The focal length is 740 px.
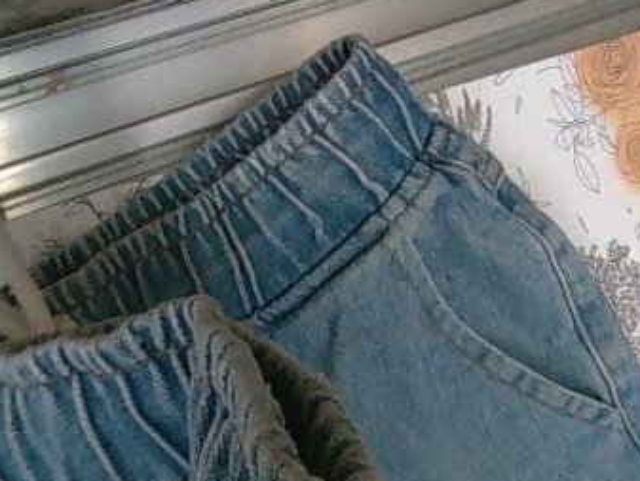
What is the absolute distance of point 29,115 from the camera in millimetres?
286

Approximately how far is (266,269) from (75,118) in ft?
0.33

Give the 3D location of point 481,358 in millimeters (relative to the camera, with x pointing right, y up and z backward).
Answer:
(64, -47, -292)

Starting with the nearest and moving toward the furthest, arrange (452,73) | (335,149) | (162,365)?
(162,365) < (335,149) < (452,73)

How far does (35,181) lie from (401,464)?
0.17 meters

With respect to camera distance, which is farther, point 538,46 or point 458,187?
point 538,46

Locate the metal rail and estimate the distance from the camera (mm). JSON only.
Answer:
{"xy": [263, 27], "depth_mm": 315}

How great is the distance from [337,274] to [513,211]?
0.08 meters

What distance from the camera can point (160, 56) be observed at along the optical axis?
0.995ft

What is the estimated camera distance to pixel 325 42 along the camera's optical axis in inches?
12.51

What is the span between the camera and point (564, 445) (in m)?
0.31

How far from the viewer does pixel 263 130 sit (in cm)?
26.6

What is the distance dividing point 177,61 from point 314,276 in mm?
108

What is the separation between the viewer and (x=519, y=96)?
0.31 m

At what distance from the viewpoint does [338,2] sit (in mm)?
324

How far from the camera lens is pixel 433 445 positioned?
288 mm

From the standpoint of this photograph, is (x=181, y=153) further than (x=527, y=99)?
No

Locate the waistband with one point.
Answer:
[263,445]

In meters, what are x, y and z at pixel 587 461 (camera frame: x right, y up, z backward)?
(0.116, -0.095, -0.313)
